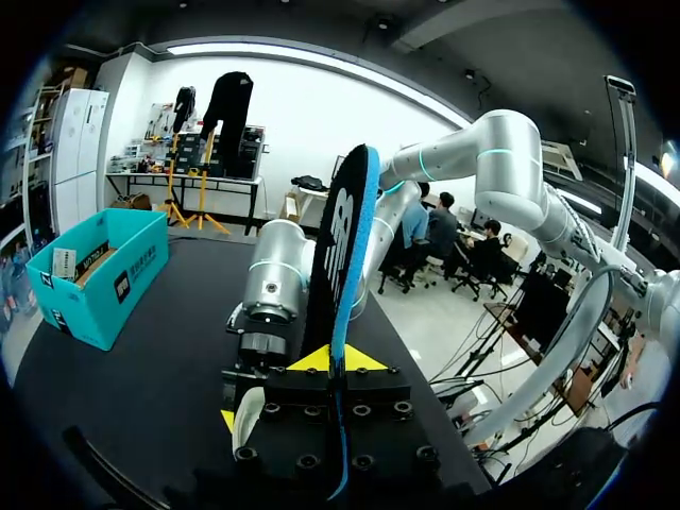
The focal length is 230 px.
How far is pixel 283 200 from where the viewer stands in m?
2.977

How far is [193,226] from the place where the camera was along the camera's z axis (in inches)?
96.23

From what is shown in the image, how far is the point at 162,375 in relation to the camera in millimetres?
265

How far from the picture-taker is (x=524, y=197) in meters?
0.225

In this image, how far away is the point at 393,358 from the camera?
48.5 cm

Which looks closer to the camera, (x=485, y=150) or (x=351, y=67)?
(x=485, y=150)

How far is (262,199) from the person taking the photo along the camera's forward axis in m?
2.893

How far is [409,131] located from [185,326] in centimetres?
356.1

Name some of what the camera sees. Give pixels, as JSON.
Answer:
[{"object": "insole", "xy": [346, 266]}]

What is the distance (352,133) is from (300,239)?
290.7 centimetres

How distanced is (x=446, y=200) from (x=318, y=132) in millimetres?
1921

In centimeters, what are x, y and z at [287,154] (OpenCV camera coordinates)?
(-67.4, -140.3, 269.5)

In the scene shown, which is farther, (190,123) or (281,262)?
(190,123)

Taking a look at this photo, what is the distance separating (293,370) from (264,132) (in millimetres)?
2827

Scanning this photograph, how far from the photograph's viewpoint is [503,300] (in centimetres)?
320.4

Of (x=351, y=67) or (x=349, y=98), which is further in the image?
(x=349, y=98)

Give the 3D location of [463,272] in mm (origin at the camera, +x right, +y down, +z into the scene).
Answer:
(2075, 201, 3303)

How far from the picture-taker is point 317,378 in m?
0.079
